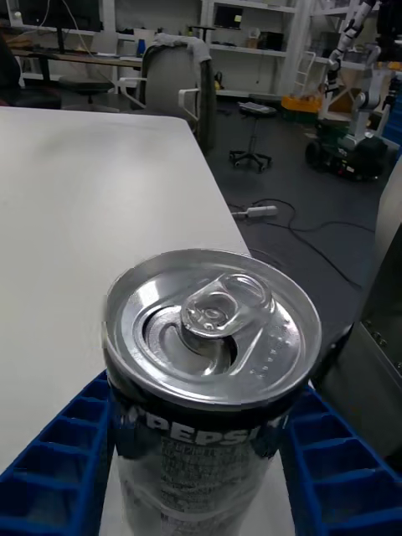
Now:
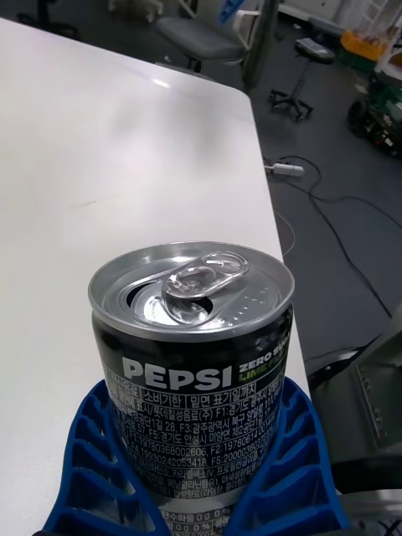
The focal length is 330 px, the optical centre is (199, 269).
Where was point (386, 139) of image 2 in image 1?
[347, 167]
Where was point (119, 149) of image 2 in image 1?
[43, 163]
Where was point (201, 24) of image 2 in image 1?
[152, 111]
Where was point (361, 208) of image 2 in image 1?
[343, 229]
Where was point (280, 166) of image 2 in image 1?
[253, 209]
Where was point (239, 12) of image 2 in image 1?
[180, 91]
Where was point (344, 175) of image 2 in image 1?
[318, 205]
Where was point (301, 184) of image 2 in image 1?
[278, 221]
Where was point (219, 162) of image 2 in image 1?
[156, 161]
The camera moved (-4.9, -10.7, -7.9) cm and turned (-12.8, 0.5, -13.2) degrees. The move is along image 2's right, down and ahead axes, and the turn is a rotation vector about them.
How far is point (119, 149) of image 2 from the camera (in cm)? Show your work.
In image 1: (43, 163)
Lens distortion: small
With the camera's turn undone = (43, 163) rotated by (12.8, -0.5, 13.2) degrees = (62, 34)
Disparity in y = 34 - 149 = -115 px
Pixels from centre = 34 - 269 = -235 px
Depth = (focal length * move down - pixels from centre * move ahead) / disparity = (330 * (-10.7) - (-235) * (-7.9)) / (-115) = (-3531 - 1856.5) / (-115) = -5387.5 / (-115) = 46.8 cm
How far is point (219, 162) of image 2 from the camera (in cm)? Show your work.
In image 1: (156, 161)
Lens distortion: small
With the camera's turn undone = (156, 161) rotated by (12.8, -0.5, 13.2) degrees = (186, 63)
Disparity in y = 63 - 162 = -99 px
Pixels from centre = 63 - 269 = -206 px
Depth = (focal length * move down - pixels from centre * move ahead) / disparity = (330 * (-10.7) - (-206) * (-7.9)) / (-99) = (-3531 - 1627.4) / (-99) = -5158.4 / (-99) = 52.1 cm
